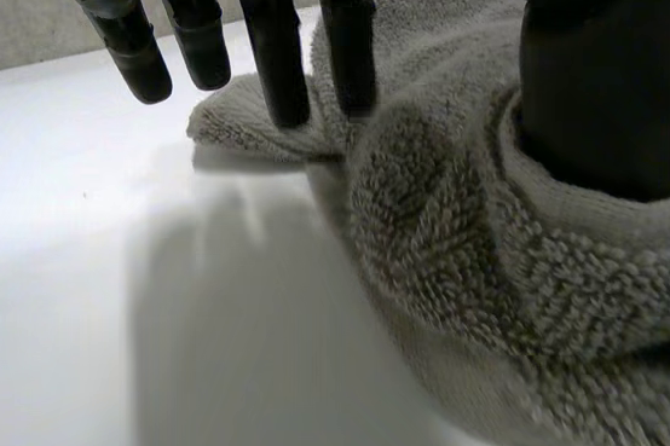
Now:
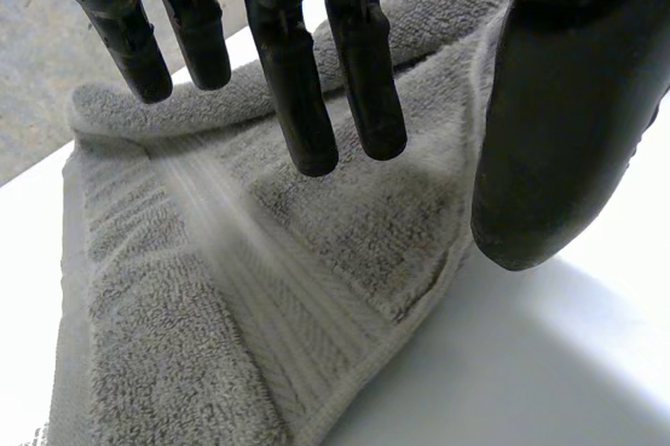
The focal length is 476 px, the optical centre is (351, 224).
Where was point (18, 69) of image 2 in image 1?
out of view
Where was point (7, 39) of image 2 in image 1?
out of view
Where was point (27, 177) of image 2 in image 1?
out of view
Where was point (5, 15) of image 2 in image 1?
out of view
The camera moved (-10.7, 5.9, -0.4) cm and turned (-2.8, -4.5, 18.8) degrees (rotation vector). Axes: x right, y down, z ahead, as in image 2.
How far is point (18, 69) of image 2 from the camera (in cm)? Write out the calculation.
In image 1: out of view, so can't triangulate
Estimated depth ≈ 57.8 cm
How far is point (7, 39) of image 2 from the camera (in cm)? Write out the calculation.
In image 1: out of view, so can't triangulate
Estimated depth ≈ 56.3 cm
